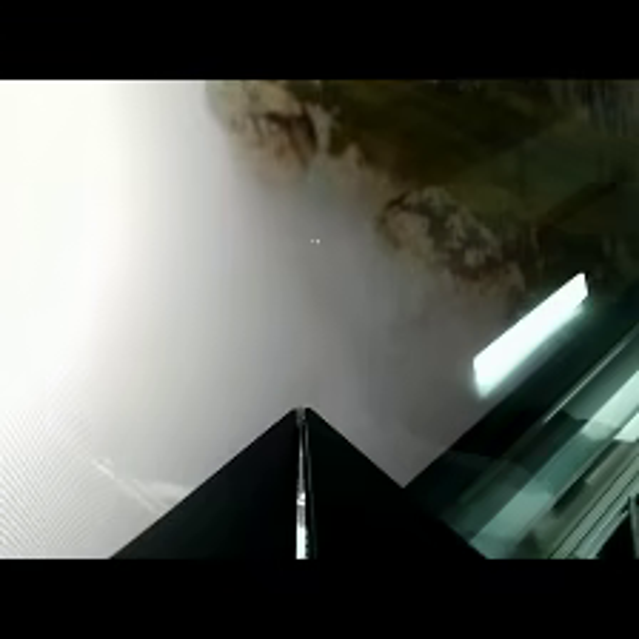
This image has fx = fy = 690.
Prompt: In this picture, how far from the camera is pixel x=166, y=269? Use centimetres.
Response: approximately 32.7 cm

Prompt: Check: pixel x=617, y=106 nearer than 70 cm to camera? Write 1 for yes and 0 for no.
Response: 1

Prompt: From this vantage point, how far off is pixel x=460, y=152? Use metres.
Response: approximately 0.445 m

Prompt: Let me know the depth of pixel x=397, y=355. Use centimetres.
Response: approximately 44.9 cm

